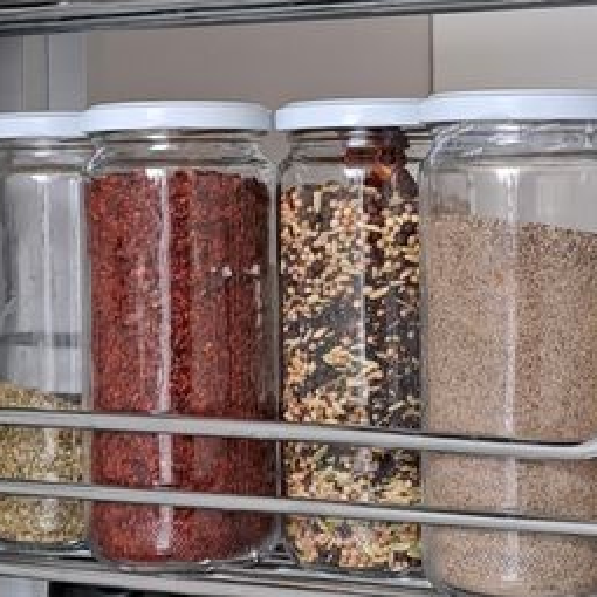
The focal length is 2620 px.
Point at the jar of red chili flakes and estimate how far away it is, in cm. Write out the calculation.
Location: (181, 321)
Opposite edges: (176, 106), (186, 560)
Size in pixels = √((186 - 176)² + (560 - 106)²) = 454 px
Real size ≈ 15.3 cm
Distance from the camera = focal length · real size / size in pixels = 2620 · 15.3 / 454 = 88.3 cm
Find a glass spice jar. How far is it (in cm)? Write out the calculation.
Location: (350, 319)
Opposite edges: (350, 99), (354, 567)
Size in pixels = √((354 - 350)² + (567 - 99)²) = 468 px
Real size ≈ 15.5 cm
Distance from the camera = focal length · real size / size in pixels = 2620 · 15.5 / 468 = 86.8 cm
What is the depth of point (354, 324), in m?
0.87
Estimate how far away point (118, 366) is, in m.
0.88
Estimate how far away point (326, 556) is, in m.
0.87
